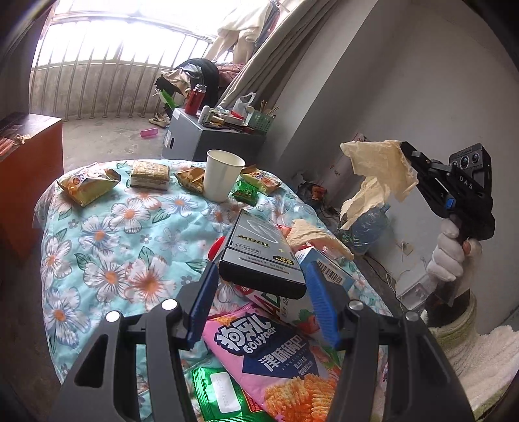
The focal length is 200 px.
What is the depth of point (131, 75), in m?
1.241
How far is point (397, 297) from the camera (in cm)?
136.4
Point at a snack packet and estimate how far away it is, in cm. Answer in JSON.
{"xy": [285, 371], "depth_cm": 15.3}
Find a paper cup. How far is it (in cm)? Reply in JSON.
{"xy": [224, 166], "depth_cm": 32.7}
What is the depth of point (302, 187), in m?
1.543
